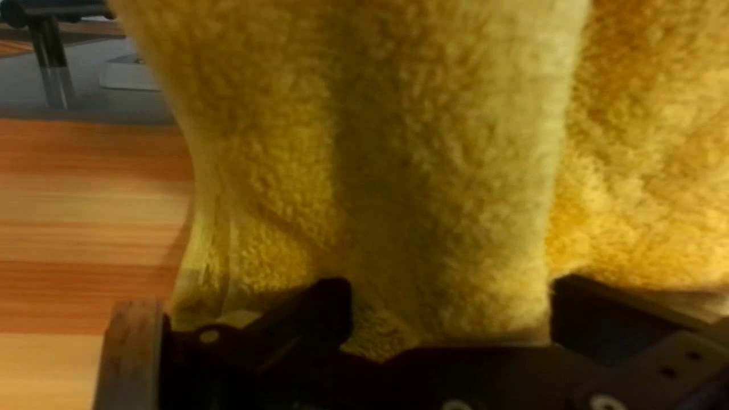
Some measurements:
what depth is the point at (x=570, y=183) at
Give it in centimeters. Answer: approximately 10.8 centimeters
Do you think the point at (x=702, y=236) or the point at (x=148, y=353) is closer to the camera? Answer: the point at (x=148, y=353)
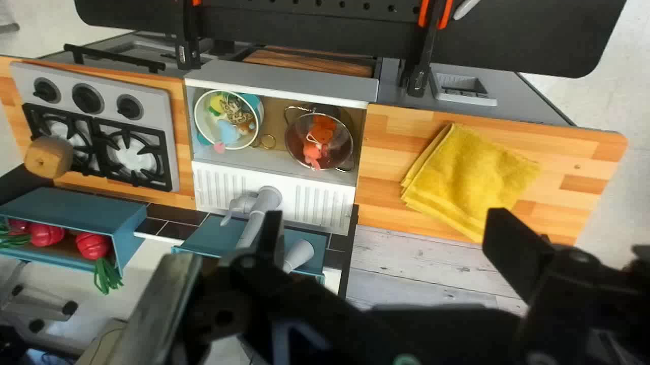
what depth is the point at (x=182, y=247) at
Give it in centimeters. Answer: approximately 65.2 centimeters
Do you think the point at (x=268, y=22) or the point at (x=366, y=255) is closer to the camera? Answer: the point at (x=268, y=22)
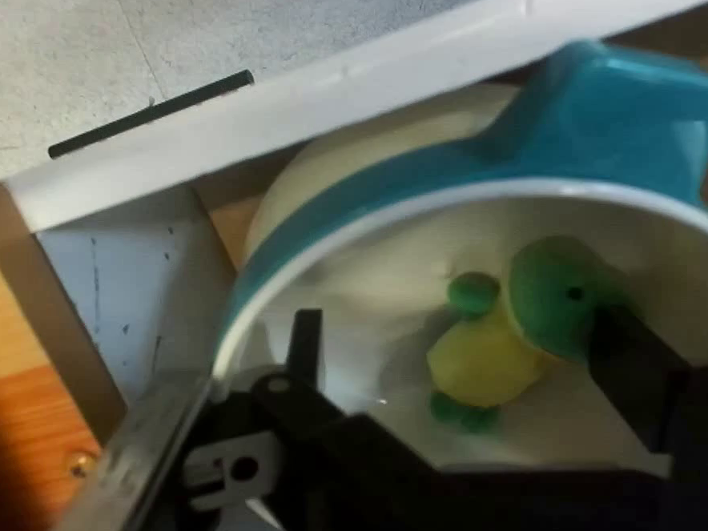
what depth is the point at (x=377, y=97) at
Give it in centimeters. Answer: approximately 9.7 centimeters
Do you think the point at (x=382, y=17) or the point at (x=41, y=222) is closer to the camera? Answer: the point at (x=41, y=222)
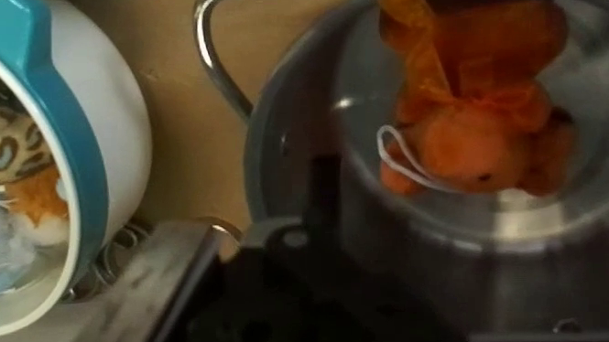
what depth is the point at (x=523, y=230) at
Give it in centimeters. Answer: approximately 22.4 centimeters
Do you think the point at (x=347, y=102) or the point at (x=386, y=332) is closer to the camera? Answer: the point at (x=386, y=332)
